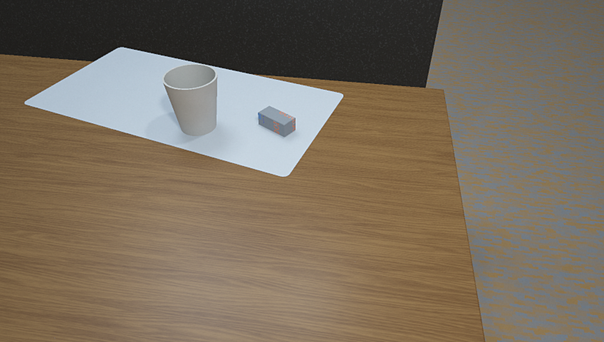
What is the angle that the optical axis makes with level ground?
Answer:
40 deg
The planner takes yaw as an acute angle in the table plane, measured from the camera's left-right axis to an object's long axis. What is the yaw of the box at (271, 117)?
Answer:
40 deg
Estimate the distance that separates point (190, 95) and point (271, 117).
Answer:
5.3 inches
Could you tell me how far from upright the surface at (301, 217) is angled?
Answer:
90 deg
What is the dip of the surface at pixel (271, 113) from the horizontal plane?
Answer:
1 deg
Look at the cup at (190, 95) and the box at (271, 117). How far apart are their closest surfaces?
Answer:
2.7 inches
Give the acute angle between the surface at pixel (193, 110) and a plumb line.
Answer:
8 deg
